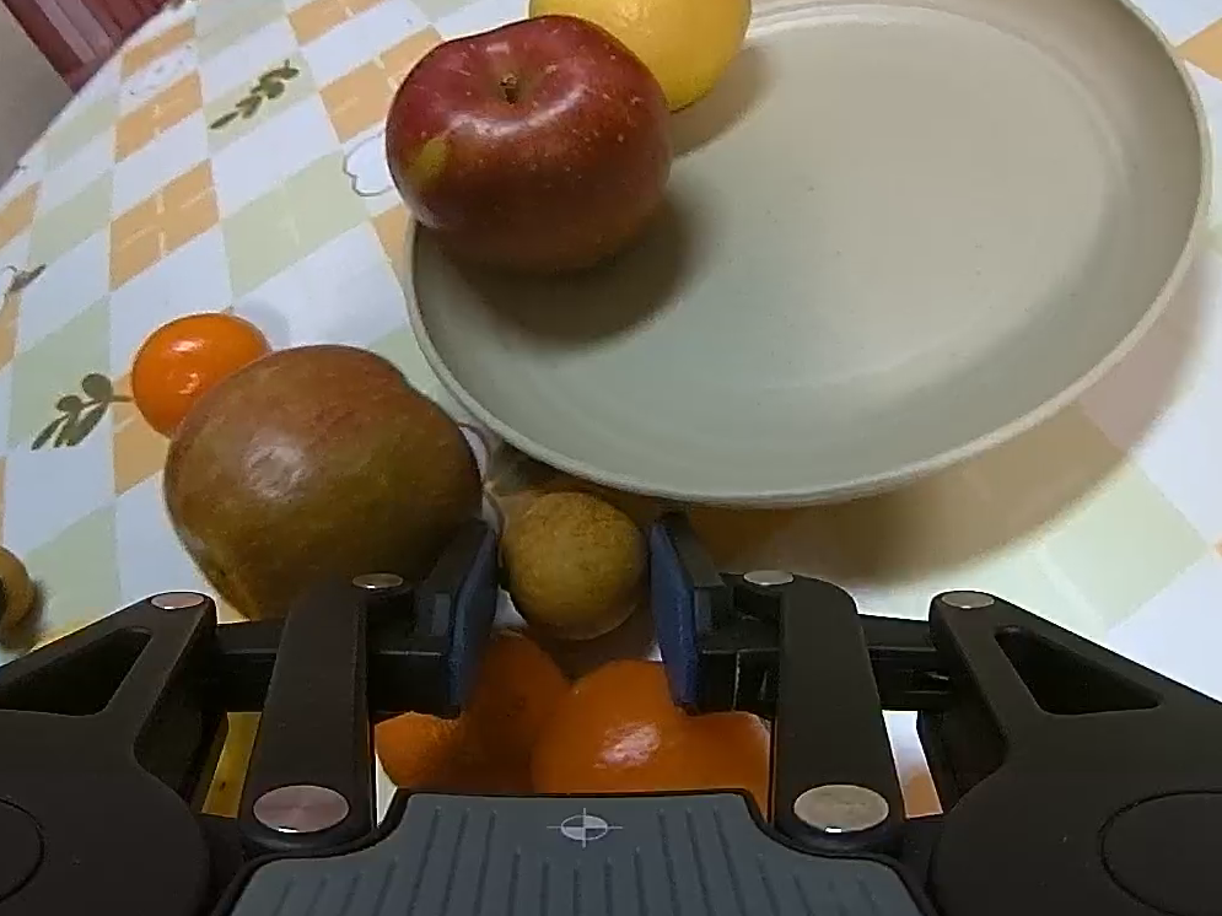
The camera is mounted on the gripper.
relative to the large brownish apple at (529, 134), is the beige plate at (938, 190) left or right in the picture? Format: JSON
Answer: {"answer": "right"}
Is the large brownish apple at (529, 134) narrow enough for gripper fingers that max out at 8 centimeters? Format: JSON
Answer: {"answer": true}
